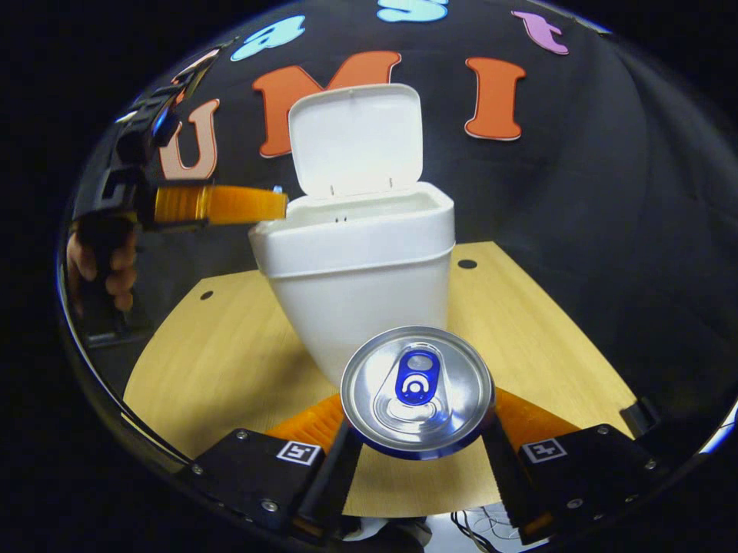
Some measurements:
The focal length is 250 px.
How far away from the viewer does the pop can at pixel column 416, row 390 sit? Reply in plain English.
Along the camera's viewing axis, the pop can at pixel column 416, row 390 is 9.7 cm out.

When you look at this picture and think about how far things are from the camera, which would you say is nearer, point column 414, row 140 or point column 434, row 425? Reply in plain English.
In the comparison between point column 414, row 140 and point column 434, row 425, the closer to the camera is point column 434, row 425.

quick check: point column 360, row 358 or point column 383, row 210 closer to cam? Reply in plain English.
Of point column 360, row 358 and point column 383, row 210, the shallower in depth is point column 360, row 358.

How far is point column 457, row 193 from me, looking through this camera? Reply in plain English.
The distance between the camera and point column 457, row 193 comes out to 57.8 cm.

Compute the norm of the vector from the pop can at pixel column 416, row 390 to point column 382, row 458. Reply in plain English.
The direct distance between the pop can at pixel column 416, row 390 and point column 382, row 458 works out to 25.3 cm.

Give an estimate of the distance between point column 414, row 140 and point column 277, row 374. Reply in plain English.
The distance from point column 414, row 140 to point column 277, row 374 is 47.8 cm.

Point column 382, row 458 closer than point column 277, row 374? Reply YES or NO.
YES.

